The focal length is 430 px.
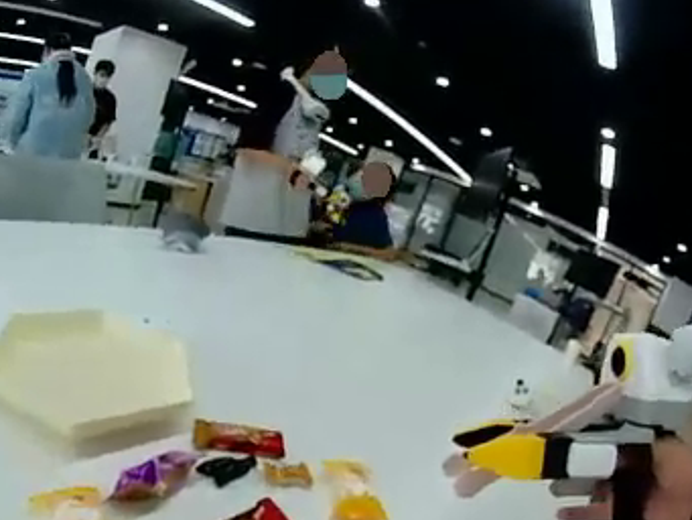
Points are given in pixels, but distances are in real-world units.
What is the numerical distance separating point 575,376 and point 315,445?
49.72 inches

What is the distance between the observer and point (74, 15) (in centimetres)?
428.9

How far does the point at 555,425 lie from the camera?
260 mm

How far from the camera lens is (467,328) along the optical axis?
4.289 ft

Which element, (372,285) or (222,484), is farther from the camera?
(372,285)

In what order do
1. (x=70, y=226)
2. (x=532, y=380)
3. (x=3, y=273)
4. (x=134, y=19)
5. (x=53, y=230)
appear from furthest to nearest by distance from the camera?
(x=134, y=19) > (x=532, y=380) > (x=70, y=226) > (x=53, y=230) > (x=3, y=273)

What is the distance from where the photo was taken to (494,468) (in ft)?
0.74

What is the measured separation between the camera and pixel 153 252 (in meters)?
0.88

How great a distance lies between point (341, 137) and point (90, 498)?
641.5cm

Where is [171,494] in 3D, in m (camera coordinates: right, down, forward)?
(-0.125, 0.166, 0.258)

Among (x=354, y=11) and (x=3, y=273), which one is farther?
(x=354, y=11)

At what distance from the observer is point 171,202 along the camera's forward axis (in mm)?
4231

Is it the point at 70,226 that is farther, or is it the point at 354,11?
the point at 354,11

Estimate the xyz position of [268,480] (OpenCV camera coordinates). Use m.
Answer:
(-0.061, 0.180, 0.316)

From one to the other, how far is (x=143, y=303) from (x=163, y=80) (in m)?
5.54

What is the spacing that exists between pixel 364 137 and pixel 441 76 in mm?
1915

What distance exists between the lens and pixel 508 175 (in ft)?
6.68

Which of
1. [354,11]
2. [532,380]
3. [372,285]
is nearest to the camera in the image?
[532,380]

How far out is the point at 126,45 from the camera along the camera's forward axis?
4.56 meters

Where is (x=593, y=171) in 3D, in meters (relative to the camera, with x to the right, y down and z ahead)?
(3.311, -1.349, 5.028)

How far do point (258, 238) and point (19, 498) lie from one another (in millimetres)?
1424

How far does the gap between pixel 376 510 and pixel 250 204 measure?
1.37m

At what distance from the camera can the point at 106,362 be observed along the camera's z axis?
385 millimetres
